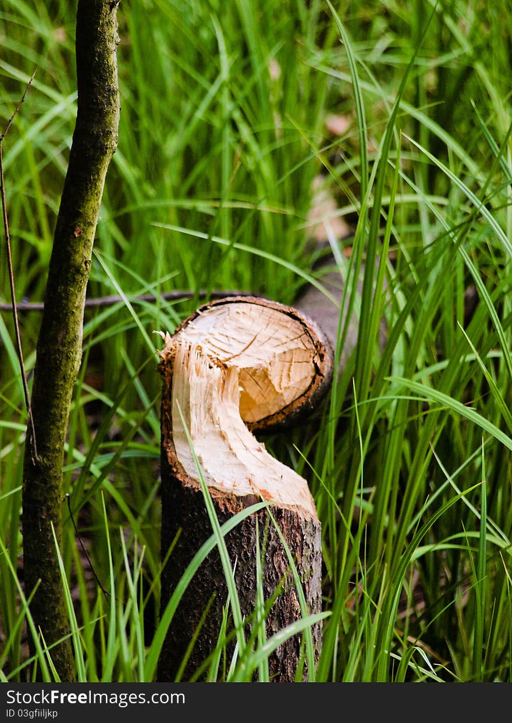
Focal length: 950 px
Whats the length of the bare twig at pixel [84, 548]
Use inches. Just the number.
3
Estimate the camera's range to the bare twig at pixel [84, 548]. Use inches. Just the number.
28
